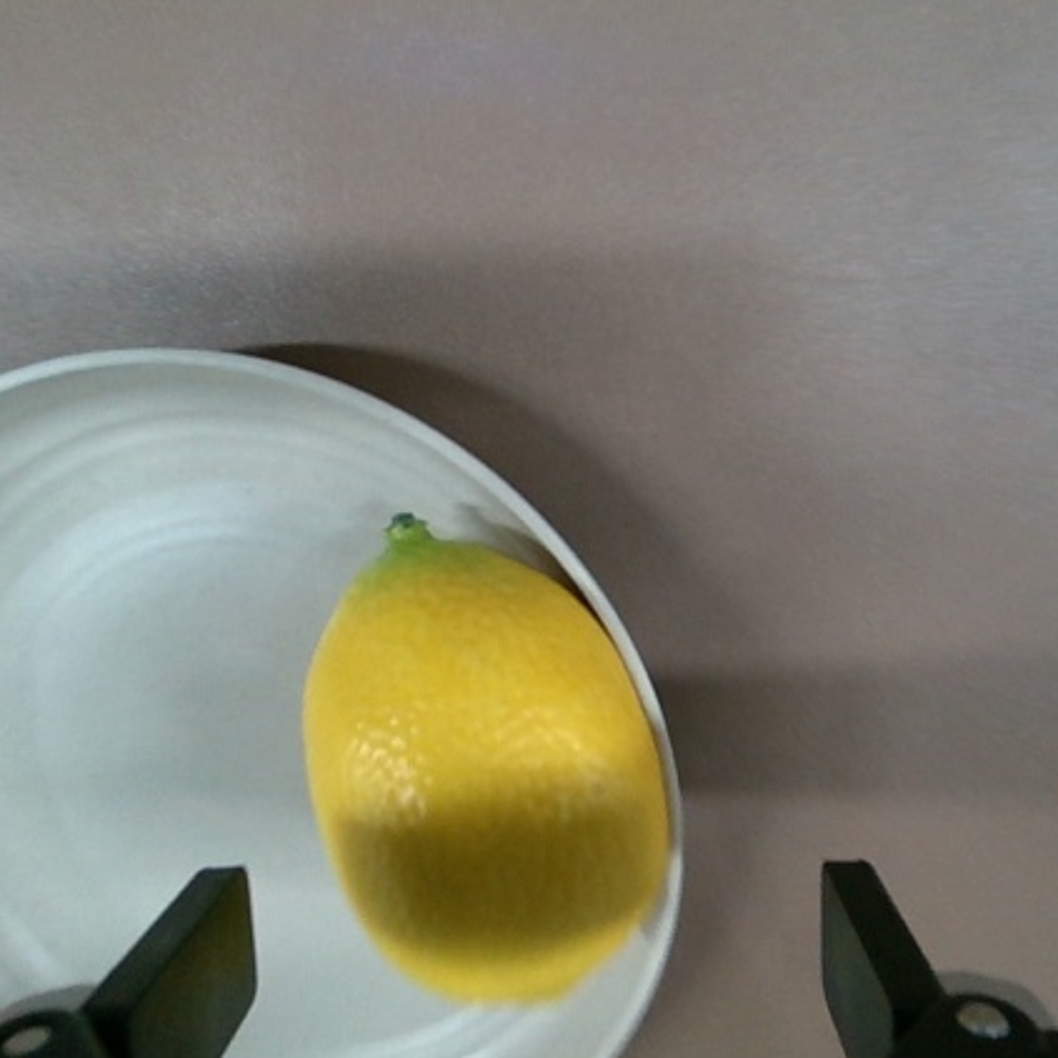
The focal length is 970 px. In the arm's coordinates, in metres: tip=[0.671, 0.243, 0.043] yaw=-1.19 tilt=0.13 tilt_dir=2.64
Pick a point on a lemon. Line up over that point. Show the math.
Lemon: at (486, 771)
Spot straight below the gripper: (540, 876)
Gap right in the picture: about -0.008 m
Gap up in the picture: about 0.020 m
Picture right, in the arm's axes = (cos(yaw), sin(yaw)) = (cos(-1.19), sin(-1.19)) = (0.372, -0.928)
Picture up, in the arm's axes = (-sin(yaw), cos(yaw)) = (0.928, 0.372)
Move = gap right * picture right + gap up * picture up = -0.008 * (0.372, -0.928) + 0.020 * (0.928, 0.372) = (0.016, 0.015) m
Goal = tip + move = (0.671, 0.243) + (0.016, 0.015) = (0.687, 0.258) m
Distance to move = sqrt(0.016^2 + 0.015^2) = 0.022 m
Lined up before the move (within 0.02 m)? 0.022 >= 0.02, so no
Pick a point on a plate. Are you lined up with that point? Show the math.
Plate: at (51, 671)
Spot straight below the gripper: (540, 876)
Gap right in the picture: about -0.120 m
Gap up in the picture: about 0.015 m
Picture right, in the arm's axes = (cos(yaw), sin(yaw)) = (cos(-1.19), sin(-1.19)) = (0.372, -0.928)
Picture up, in the arm's axes = (-sin(yaw), cos(yaw)) = (0.928, 0.372)
Move = gap right * picture right + gap up * picture up = -0.120 * (0.372, -0.928) + 0.015 * (0.928, 0.372) = (-0.031, 0.117) m
Goal = tip + move = (0.671, 0.243) + (-0.031, 0.117) = (0.640, 0.360) m
Distance to move = sqrt((-0.031)^2 + 0.117^2) = 0.121 m
Lined up (within 0.02 m)? 0.121 >= 0.02, so no
